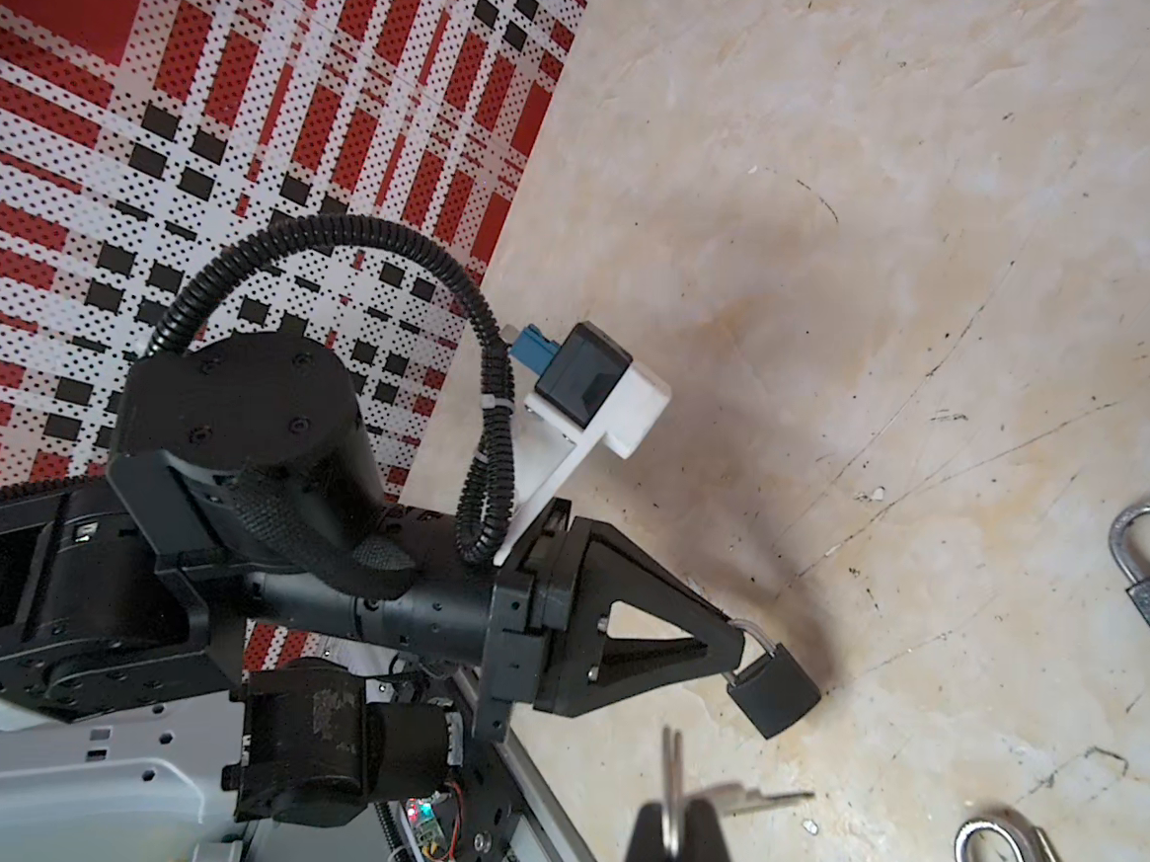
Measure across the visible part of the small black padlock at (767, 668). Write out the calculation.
Physical span ≈ 3.2 cm
Edge pixels: (731, 698), (788, 652)
Span in pixels = √((788 − 731)² + (698 − 652)²) = 73 px
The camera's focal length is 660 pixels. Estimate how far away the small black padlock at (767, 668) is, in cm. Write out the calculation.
Depth = focal length × physical span / span in pixels = 660 × 3.2 / 73 = 28.9 cm
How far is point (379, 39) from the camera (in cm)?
60.7
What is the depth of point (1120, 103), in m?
0.271
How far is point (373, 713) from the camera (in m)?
0.456
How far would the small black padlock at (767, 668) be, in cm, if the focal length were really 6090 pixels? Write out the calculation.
Depth = focal length × physical span / span in pixels = 6090 × 3.2 / 73 = 267.0 cm
